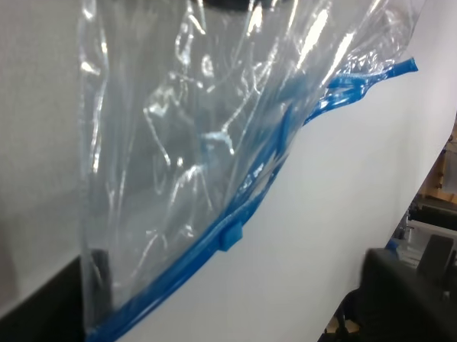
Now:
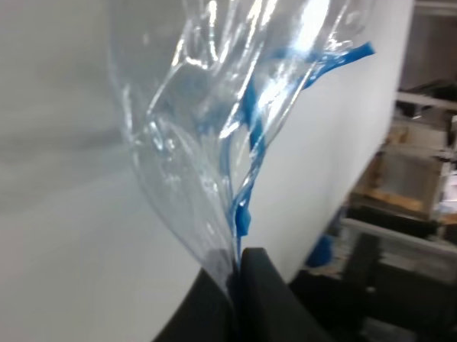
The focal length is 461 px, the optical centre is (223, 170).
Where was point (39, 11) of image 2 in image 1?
[119, 31]
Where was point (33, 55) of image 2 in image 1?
[114, 73]
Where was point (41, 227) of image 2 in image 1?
[123, 236]
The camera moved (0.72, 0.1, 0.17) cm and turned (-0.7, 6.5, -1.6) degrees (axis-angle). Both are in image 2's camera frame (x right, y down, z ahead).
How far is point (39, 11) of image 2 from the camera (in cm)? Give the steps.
Match in image 1: (119, 31)
Lens distortion: small
Without the rotation = (119, 31) rotated by (0.7, -6.5, 1.6) degrees = (66, 16)
Parallax in x = 66 − 39 = 27 px
Pixels from centre = 66 − 223 = -157 px
Depth = (focal length × move right − pixels from centre × move ahead) ÷ parallax = (461 × 0.72 − (-157) × 0.17) ÷ 27 = (331.92 − (-26.69)) ÷ 27 = 358.61 ÷ 27 = 13.3 cm
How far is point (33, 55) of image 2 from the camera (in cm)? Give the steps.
Match in image 1: (114, 73)
Lens distortion: small
Without the rotation = (114, 73) rotated by (0.7, -6.5, 1.6) degrees = (60, 60)
Parallax in x = 60 − 33 = 27 px
Pixels from centre = 60 − 223 = -163 px
Depth = (focal length × move right − pixels from centre × move ahead) ÷ parallax = (461 × 0.72 − (-163) × 0.17) ÷ 27 = (331.92 − (-27.71)) ÷ 27 = 359.63 ÷ 27 = 13.3 cm
